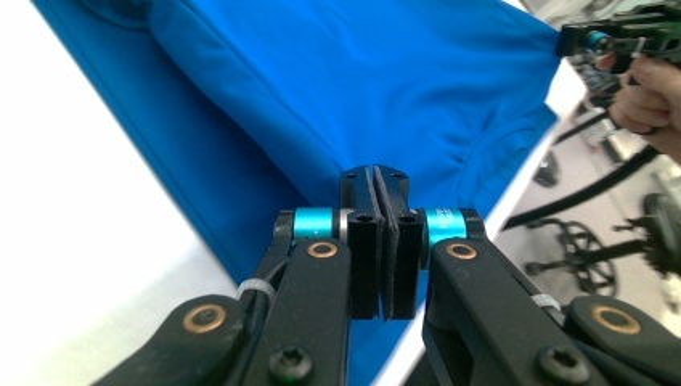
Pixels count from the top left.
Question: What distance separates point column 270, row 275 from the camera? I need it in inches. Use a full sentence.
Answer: The camera sees point column 270, row 275 at a depth of 2.8 inches.

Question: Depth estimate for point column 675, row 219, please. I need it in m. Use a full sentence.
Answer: From the viewpoint of this photo, point column 675, row 219 is 1.027 meters away.

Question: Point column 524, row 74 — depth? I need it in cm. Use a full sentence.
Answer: Point column 524, row 74 sits 31.0 centimeters from the camera.

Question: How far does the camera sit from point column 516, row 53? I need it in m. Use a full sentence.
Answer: Point column 516, row 53 sits 0.310 meters from the camera.

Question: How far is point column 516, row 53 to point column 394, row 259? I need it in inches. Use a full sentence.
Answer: Measured in 3D, the distance from point column 516, row 53 to point column 394, row 259 is 12.1 inches.

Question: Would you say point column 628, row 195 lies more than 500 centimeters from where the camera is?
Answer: no

